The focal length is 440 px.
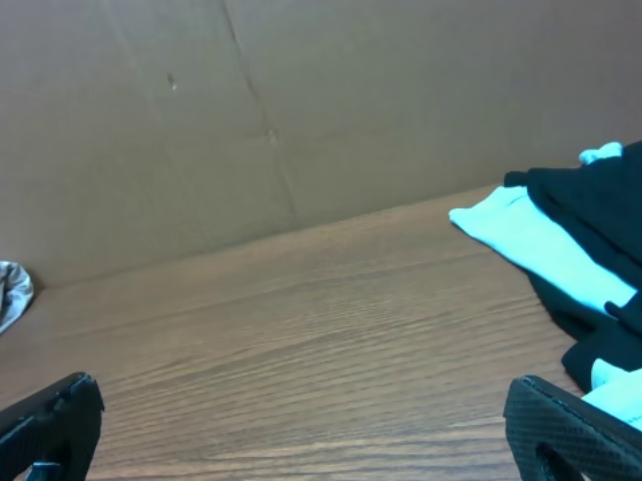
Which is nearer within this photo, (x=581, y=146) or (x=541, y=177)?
(x=541, y=177)

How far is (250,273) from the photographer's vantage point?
0.570 metres

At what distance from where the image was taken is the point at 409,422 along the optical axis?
0.995 ft

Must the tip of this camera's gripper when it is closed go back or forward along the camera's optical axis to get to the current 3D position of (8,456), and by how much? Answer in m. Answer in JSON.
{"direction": "back", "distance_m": 0.031}

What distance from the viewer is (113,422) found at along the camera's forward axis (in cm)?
38.2

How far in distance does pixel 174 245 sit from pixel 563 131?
1.918ft

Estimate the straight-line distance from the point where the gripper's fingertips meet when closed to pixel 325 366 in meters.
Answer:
0.291

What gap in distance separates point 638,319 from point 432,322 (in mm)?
149

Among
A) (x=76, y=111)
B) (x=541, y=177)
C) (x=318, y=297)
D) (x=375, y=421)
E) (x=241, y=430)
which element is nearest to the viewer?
(x=375, y=421)

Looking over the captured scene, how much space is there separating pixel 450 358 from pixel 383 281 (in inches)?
5.39

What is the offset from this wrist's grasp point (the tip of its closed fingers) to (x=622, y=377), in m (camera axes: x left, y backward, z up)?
(-0.180, -0.164, -0.046)

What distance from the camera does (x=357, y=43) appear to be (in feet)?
1.794

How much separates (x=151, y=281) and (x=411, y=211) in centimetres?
38.9

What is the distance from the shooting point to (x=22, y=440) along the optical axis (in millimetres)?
67

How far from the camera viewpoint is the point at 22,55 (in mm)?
549

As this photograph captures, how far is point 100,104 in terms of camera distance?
1.900ft

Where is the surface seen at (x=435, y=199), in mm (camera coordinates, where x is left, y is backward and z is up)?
(-161, -620, 58)

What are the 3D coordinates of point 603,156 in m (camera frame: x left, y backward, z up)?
(-0.334, -0.524, 0.099)

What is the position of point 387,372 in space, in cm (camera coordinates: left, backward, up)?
(-5.3, -35.1, -10.6)

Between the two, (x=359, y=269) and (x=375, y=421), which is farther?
(x=359, y=269)

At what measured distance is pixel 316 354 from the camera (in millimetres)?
393

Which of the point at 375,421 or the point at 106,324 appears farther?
the point at 106,324

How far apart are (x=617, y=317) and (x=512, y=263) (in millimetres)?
134

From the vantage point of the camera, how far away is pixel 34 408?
0.071m

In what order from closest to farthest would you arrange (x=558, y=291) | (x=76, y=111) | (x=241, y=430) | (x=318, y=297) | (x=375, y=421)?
(x=375, y=421)
(x=241, y=430)
(x=558, y=291)
(x=318, y=297)
(x=76, y=111)

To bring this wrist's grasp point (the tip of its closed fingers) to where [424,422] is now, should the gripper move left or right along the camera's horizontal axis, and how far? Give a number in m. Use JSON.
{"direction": "right", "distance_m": 0.075}

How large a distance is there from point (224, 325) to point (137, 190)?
28.5 centimetres
